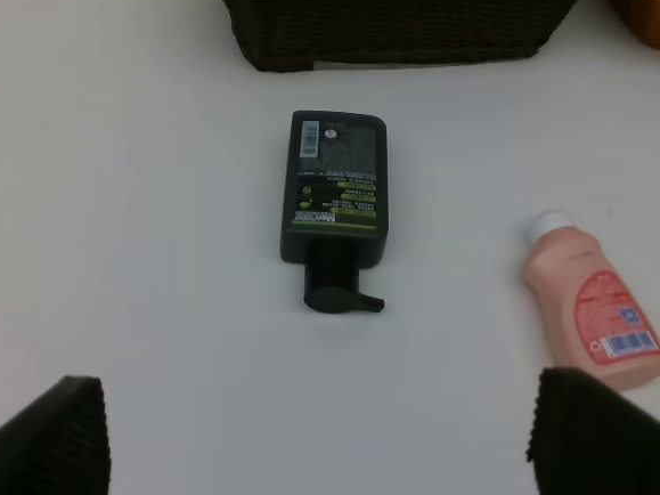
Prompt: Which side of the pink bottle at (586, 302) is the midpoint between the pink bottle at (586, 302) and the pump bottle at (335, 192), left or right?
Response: left

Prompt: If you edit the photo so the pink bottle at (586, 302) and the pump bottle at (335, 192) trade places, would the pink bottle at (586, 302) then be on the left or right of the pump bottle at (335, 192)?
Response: left

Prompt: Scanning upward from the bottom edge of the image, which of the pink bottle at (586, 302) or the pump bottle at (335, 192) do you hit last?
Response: the pump bottle

